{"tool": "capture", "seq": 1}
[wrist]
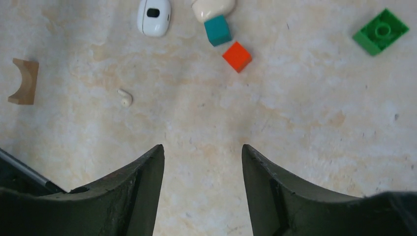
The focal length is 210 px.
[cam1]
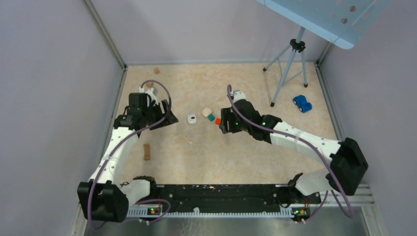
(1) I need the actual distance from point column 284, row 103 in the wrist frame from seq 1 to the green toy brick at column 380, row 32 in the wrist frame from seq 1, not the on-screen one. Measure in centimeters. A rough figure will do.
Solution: Just about 12 cm.
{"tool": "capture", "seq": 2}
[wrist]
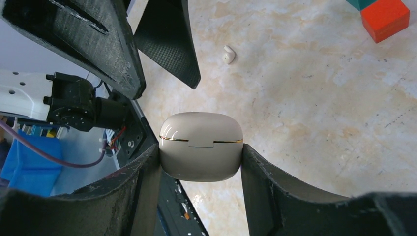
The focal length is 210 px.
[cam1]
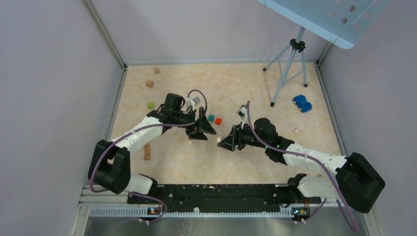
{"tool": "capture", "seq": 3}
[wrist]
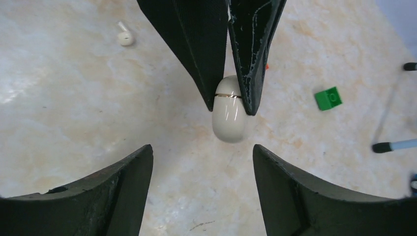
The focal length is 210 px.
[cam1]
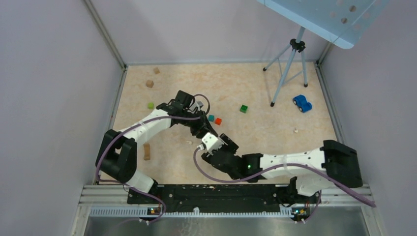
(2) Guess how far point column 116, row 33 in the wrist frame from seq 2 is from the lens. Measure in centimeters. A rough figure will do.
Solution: The camera is 11 cm from point column 116, row 33 in the wrist frame from seq 2.
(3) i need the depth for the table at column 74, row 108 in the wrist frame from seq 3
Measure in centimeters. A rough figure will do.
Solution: It's roughly 22 cm from the lens.
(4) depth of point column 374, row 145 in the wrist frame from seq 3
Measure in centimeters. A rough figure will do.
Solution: About 39 cm.
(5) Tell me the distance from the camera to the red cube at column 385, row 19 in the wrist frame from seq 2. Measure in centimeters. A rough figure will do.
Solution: It's 18 cm away.
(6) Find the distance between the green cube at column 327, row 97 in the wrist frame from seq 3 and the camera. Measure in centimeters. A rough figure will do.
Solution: Close to 34 cm.
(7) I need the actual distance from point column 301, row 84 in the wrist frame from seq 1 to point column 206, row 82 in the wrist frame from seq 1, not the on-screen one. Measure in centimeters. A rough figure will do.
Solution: Around 12 cm, point to point.
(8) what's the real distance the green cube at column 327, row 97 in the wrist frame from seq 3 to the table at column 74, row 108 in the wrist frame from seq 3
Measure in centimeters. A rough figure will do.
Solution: 36 cm or so.
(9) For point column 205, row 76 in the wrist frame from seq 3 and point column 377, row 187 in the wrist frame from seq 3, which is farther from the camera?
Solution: Point column 377, row 187 in the wrist frame from seq 3, I'd say.
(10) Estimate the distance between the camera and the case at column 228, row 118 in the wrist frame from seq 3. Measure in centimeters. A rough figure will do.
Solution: Somewhere near 13 cm.
